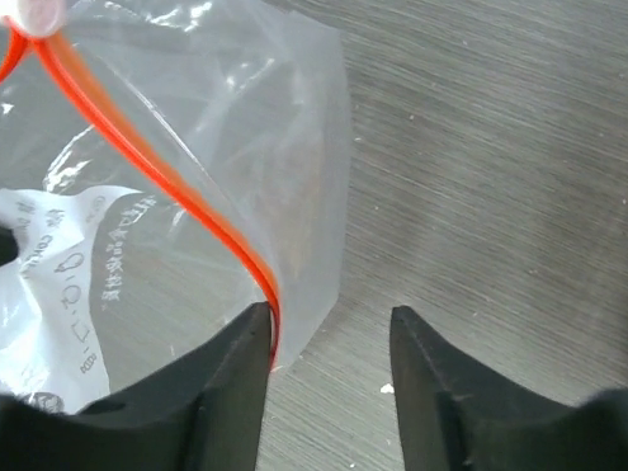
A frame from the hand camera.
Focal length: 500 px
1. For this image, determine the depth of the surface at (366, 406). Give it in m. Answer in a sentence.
In camera coordinates, the surface at (366, 406) has a depth of 0.36 m.
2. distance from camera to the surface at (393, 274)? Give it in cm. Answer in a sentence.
Relative to the camera, the surface at (393, 274) sits at a depth of 36 cm.
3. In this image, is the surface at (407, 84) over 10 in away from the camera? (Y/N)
Y.
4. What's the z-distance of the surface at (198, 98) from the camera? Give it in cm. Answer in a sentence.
The depth of the surface at (198, 98) is 42 cm.
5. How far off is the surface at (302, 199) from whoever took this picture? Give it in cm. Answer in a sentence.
Seen from the camera, the surface at (302, 199) lies at a depth of 38 cm.
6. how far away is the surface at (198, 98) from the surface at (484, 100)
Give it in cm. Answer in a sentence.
From the surface at (484, 100) to the surface at (198, 98) it is 23 cm.
